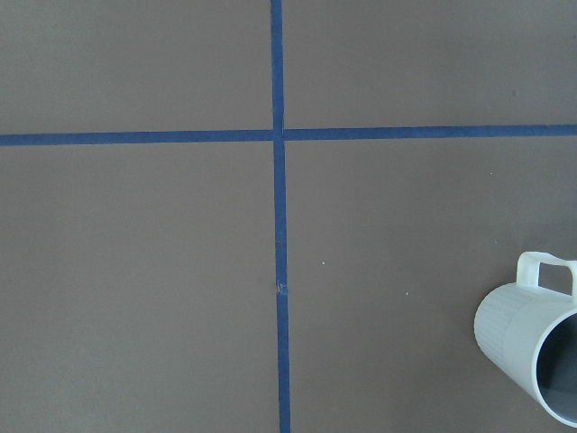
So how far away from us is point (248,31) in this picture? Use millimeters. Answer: About 357 millimeters.
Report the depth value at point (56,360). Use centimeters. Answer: About 36.8 centimeters.
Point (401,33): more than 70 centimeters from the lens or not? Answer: No.
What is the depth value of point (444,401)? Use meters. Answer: About 0.372 meters.
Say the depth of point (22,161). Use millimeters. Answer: About 361 millimeters.
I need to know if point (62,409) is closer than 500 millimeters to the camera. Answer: Yes.
